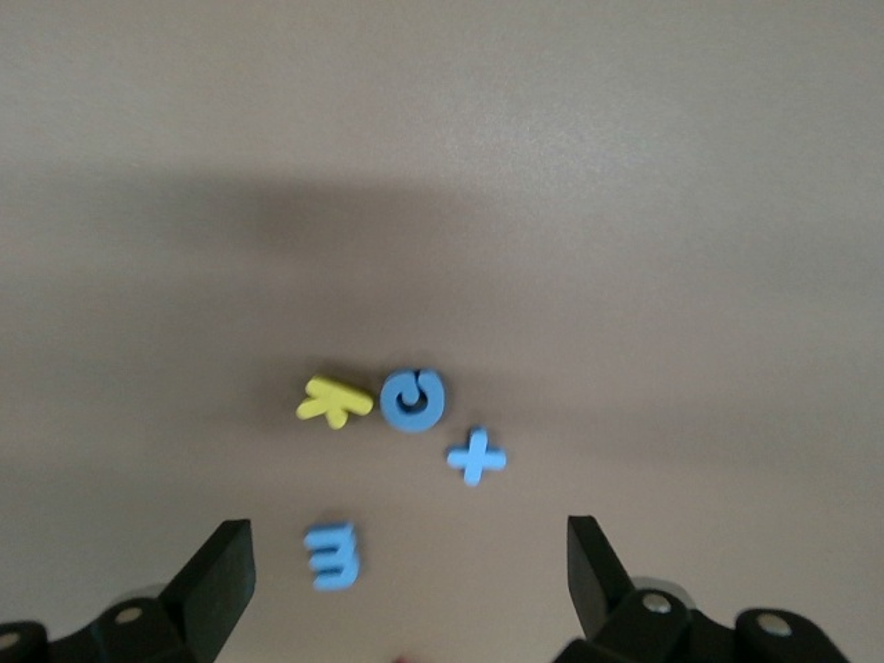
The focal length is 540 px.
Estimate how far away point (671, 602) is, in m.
0.10
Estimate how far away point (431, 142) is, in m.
0.24
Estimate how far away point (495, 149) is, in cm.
23.9
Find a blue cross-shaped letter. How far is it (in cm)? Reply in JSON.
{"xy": [477, 459], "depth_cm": 27.4}
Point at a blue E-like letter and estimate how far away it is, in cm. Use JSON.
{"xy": [334, 554], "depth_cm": 28.8}
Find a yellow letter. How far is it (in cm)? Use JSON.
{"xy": [334, 401], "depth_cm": 26.3}
